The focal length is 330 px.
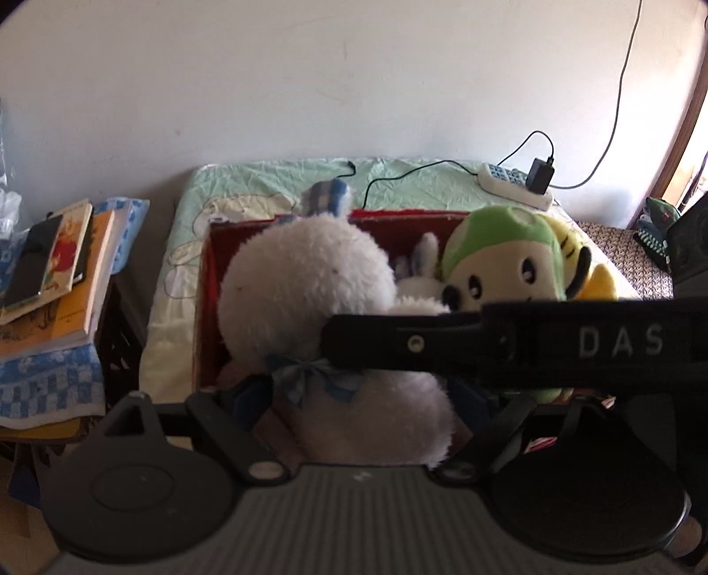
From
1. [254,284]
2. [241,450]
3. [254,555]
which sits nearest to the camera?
[254,555]

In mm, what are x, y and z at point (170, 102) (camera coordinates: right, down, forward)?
(-350, -347, 438)

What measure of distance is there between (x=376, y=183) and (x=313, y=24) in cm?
32.6

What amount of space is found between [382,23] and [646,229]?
1.204 m

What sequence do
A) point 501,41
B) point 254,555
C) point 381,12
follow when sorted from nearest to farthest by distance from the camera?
1. point 254,555
2. point 381,12
3. point 501,41

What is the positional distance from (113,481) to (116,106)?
2.148 ft

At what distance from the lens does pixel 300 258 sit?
11.9cm

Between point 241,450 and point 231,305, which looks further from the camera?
point 231,305

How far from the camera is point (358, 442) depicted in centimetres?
12.3

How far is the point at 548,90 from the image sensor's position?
619 millimetres

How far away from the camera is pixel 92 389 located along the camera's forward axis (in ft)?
0.835

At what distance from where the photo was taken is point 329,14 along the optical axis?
1.358ft

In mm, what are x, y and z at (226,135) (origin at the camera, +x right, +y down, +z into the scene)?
(-262, -304, 529)

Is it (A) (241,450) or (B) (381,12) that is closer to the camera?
(A) (241,450)

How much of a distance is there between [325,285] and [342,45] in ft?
1.863

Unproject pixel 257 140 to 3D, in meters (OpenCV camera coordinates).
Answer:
(-0.206, -0.299, 0.557)

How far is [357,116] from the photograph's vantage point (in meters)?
0.583

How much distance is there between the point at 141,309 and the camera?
2.329ft

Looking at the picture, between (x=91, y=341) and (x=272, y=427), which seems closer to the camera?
(x=272, y=427)

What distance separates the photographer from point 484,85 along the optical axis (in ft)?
1.929

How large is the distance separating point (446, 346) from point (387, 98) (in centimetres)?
63.0

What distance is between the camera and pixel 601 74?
0.593 metres

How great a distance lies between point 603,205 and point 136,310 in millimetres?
1596
